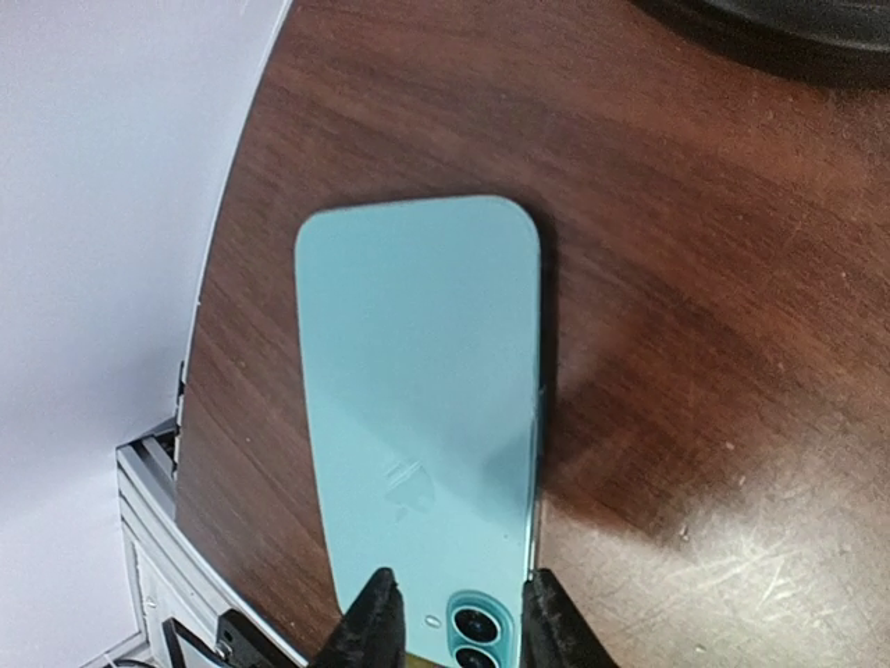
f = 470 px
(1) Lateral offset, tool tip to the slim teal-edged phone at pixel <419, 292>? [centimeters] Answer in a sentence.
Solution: The side offset from the fingertips to the slim teal-edged phone at pixel <419, 292> works out to 1.1 centimeters left.
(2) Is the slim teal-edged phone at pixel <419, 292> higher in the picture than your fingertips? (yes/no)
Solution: Yes.
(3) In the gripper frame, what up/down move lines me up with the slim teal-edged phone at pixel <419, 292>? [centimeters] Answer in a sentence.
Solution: The up/down move of the end effector in its own frame that lines it up with the slim teal-edged phone at pixel <419, 292> is 5.3 centimeters up.
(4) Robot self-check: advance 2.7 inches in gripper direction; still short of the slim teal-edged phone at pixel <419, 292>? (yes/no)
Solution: no
